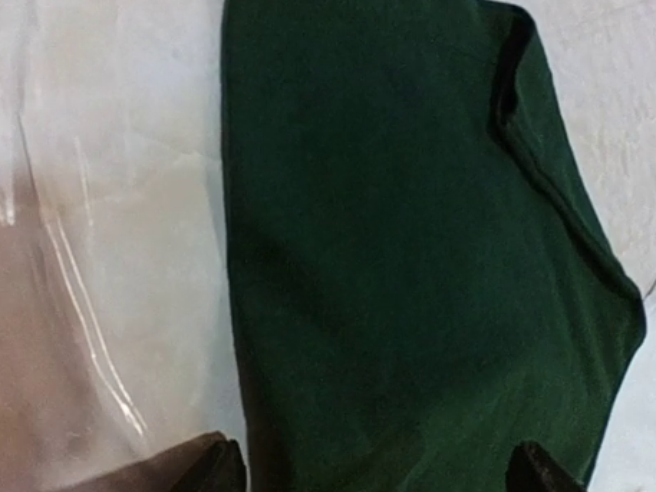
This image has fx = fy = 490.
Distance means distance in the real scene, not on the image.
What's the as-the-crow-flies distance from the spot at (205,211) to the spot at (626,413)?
approx. 253 millimetres
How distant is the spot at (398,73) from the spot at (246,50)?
approx. 50 millimetres
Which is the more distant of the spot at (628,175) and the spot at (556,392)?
the spot at (628,175)
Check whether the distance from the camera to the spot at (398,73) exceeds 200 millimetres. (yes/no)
no
